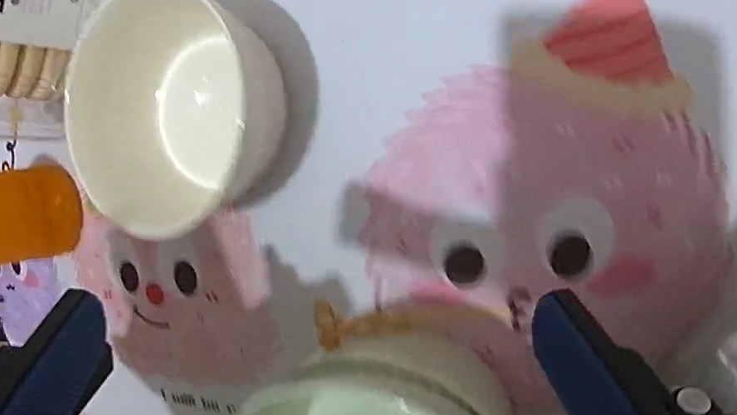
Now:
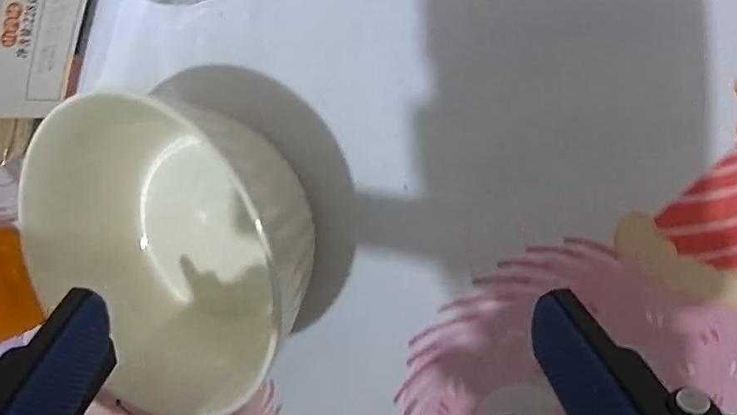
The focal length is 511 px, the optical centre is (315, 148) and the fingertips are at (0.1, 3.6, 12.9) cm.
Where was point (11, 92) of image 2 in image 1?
[64, 28]
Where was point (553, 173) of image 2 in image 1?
[454, 19]
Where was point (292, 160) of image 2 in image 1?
[272, 48]
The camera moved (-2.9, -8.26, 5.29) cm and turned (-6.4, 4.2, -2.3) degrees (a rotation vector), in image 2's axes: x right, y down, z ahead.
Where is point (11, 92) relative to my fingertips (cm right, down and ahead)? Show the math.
Same point in image 1: (64, 28)
Lens distortion: too large to triangulate
Depth ≈ 20.2 cm
Right of the camera ≈ -13.9 cm
Down from the camera ≈ -2.5 cm
Offset = (right, down, depth) − fingertips = (-13.9, -2.5, 20.2) − (0.1, 3.6, 12.9) = (-14.0, -6.1, 7.3) cm
Would closing now pinch that exact spot? no
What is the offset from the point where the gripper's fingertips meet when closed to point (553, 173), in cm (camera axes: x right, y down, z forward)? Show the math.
Same point in image 1: (454, 19)
Lens distortion: large, but it has little effect on this depth
Corrected for the turn = (454, 19) rotated by (6.4, -4.2, 2.3) degrees = (425, -36)
Shift in y = -36 − 173 = -209 px
Pixels from centre = -36 − 148 = -184 px
Depth = (focal length × move down − pixels from centre × move ahead) ÷ shift = (511 × (-8.26) − (-184) × 5.29) ÷ (-209) = (-4220.86 − (-973.36)) ÷ (-209) = -3247.5 ÷ (-209) = 15.5 cm
Right of the camera ≈ 7.8 cm
Down from the camera ≈ 0.8 cm
Offset = (right, down, depth) − fingertips = (7.8, 0.8, 15.5) − (0.1, 3.6, 12.9) = (7.7, -2.8, 2.6) cm
Would closing now pinch that exact spot? no
